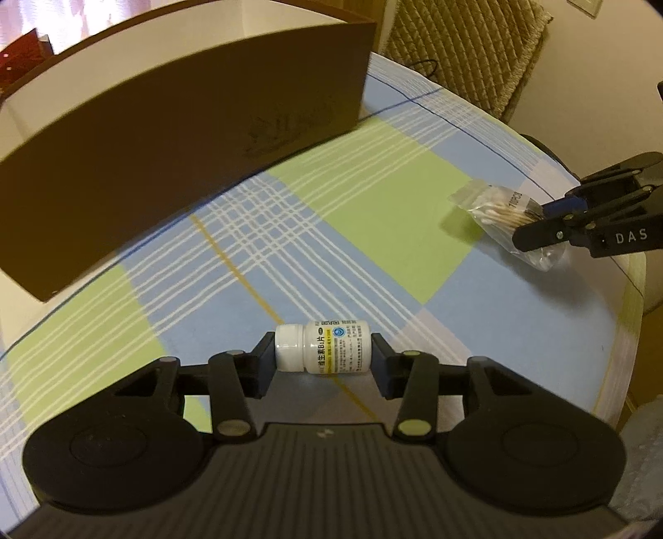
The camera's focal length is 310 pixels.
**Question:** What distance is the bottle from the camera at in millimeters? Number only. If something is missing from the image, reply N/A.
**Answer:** 142

